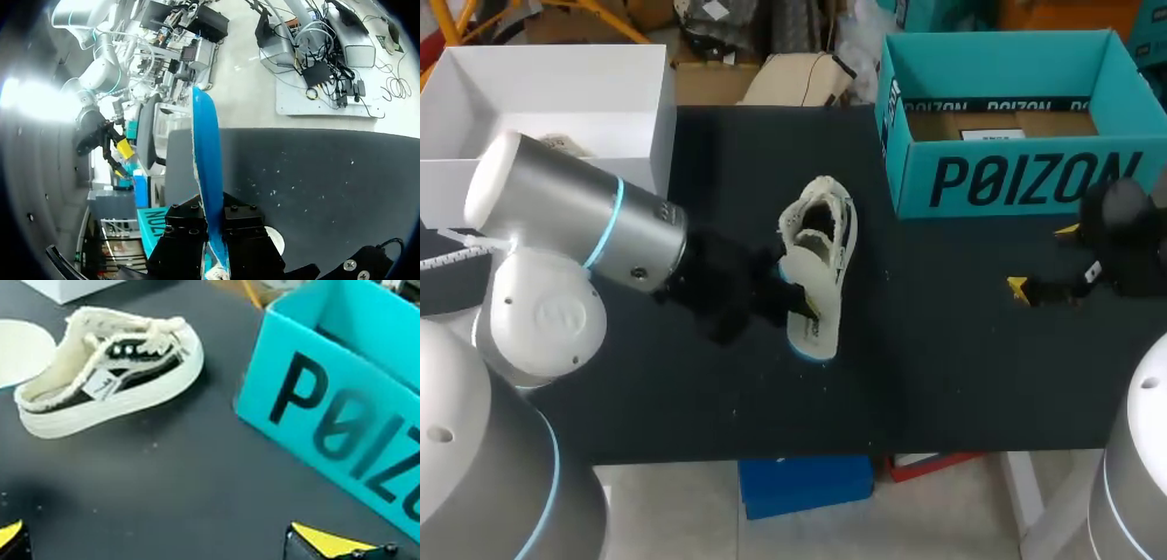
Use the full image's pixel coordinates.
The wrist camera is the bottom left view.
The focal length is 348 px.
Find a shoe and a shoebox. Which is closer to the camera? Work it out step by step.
Shoe: pixel (112, 369), depth ≈ 38.6 cm
Shoebox: pixel (389, 447), depth ≈ 29.9 cm
Comparison: 29.9 < 38.6
Closer: shoebox
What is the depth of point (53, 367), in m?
0.40
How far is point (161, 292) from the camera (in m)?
0.67
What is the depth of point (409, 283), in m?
1.69
